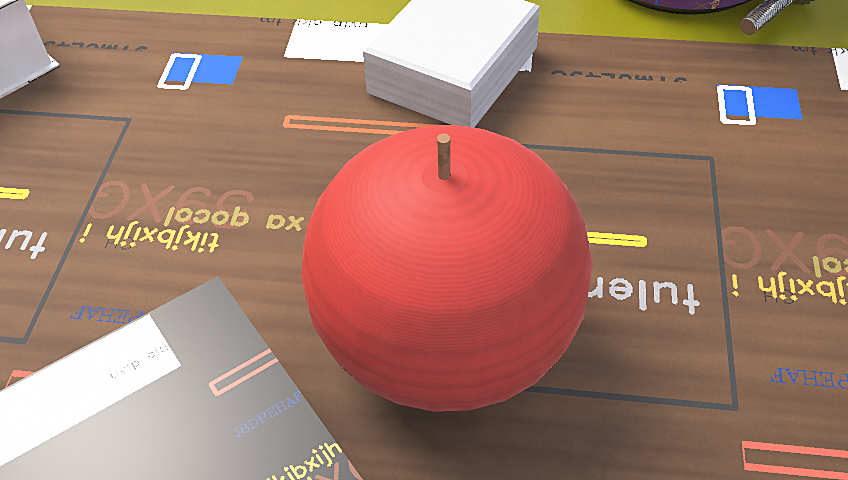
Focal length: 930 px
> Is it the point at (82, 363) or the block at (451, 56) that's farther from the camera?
the block at (451, 56)
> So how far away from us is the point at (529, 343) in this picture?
18.2 cm
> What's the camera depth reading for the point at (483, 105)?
27.3 cm
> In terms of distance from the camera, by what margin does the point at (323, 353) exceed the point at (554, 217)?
4.1 cm
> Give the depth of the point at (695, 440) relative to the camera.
20.8 cm
